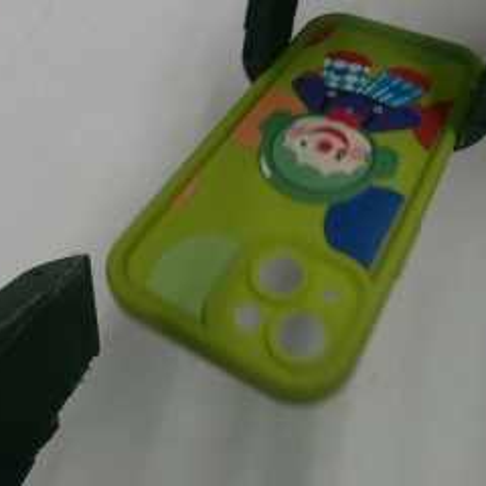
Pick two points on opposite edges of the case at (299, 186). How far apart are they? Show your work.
Physical size ≈ 7.4 cm
Opposite edges: (205, 139), (412, 243)
Apparent size = sqrt((412 - 205)^2 + (243 - 139)^2) = 232 px
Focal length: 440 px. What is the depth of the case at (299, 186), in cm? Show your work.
Distance = focal length * physical size / apparent size = 440 * 7.4 / 232 = 14.0 cm
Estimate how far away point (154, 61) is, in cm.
30.5
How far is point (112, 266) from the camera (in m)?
0.12
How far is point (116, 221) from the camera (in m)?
0.24
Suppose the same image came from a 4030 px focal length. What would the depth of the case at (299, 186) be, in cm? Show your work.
Distance = focal length * physical size / apparent size = 4030 * 7.4 / 232 = 128.5 cm
